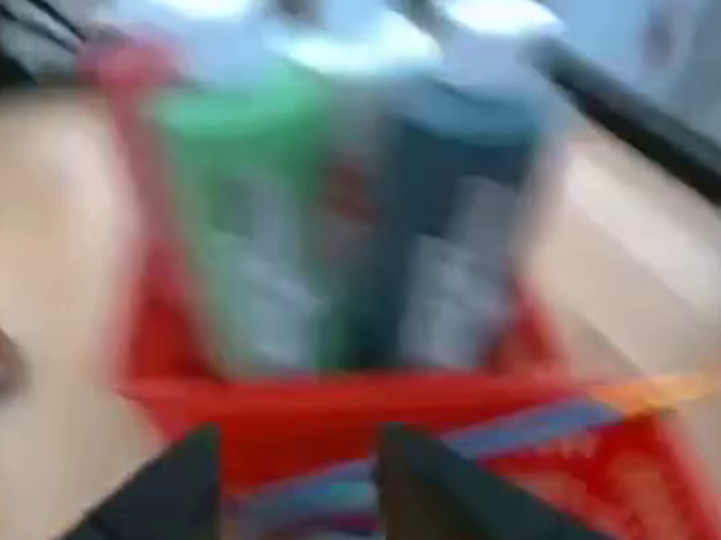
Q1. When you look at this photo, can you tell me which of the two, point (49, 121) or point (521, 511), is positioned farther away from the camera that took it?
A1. point (49, 121)

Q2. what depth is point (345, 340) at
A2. 25.9 centimetres

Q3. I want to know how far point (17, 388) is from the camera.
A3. 29.2 centimetres

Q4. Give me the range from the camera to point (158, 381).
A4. 24.0 centimetres

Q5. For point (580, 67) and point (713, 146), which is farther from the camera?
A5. point (580, 67)

